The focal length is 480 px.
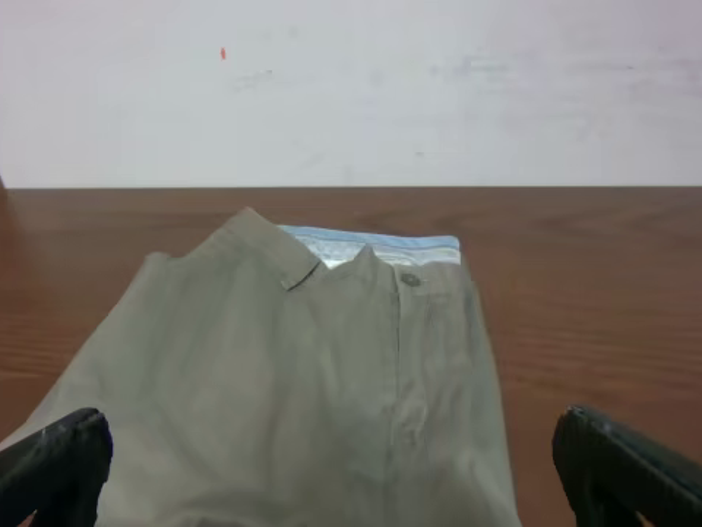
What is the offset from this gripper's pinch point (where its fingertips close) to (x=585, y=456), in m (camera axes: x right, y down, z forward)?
(0.047, 0.001, -0.009)

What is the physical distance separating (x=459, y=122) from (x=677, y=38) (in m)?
0.24

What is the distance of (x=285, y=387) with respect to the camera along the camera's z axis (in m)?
0.29

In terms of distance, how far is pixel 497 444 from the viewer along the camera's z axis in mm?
262

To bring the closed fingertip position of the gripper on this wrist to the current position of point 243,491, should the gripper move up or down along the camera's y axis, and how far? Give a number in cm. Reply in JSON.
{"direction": "down", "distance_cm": 7.9}

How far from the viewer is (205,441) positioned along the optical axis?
0.26 meters

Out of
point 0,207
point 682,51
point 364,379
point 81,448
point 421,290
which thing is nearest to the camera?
point 81,448

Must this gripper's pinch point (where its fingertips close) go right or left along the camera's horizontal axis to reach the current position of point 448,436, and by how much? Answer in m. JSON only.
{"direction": "right", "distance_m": 0.055}

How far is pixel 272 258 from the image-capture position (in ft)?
1.29

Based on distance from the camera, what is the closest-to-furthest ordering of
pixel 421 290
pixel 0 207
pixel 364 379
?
1. pixel 364 379
2. pixel 421 290
3. pixel 0 207

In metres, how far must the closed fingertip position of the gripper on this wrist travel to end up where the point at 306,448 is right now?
0.17

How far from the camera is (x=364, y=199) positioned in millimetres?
577

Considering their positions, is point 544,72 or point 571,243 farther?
point 544,72

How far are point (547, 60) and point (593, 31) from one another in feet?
0.17

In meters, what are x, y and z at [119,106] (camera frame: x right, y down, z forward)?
(-0.292, -0.197, 0.582)

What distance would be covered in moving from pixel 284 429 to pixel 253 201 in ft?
1.24

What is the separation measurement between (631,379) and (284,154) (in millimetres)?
450

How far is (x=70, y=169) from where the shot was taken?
2.080ft

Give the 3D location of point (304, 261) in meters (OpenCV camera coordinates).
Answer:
(-0.039, -0.002, 0.399)

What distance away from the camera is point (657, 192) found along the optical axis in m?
0.56

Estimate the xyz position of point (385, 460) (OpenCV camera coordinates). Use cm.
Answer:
(1.7, 9.9, 23.9)

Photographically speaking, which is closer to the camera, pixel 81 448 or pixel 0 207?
pixel 81 448

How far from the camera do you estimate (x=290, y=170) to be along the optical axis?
618mm

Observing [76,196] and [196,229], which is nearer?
[196,229]

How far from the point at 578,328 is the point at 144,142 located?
0.55 metres

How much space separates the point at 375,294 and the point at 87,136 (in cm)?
48.1

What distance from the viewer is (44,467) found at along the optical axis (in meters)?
0.07
